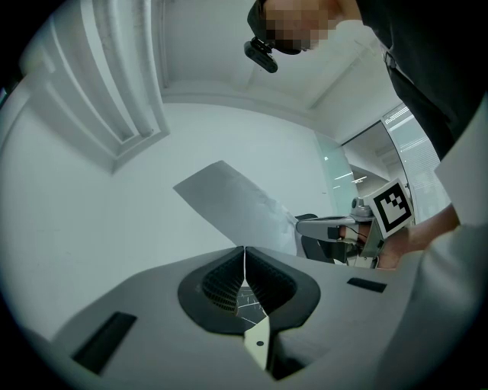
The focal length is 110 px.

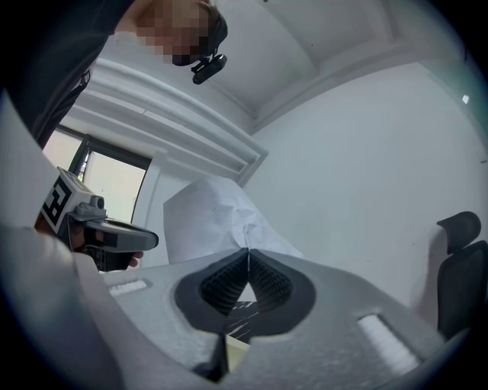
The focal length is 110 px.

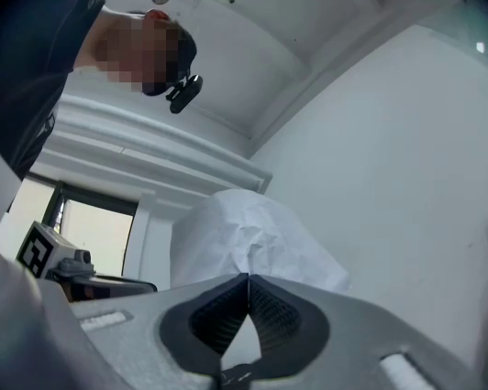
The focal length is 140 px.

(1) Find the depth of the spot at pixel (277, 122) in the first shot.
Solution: 4.7 feet.
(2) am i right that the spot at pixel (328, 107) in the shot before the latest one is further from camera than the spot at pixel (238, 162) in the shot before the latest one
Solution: No.
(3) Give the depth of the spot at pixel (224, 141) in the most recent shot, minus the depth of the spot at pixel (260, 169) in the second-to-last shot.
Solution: 2.1 feet.
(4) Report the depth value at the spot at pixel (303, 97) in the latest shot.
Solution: 4.5 feet.
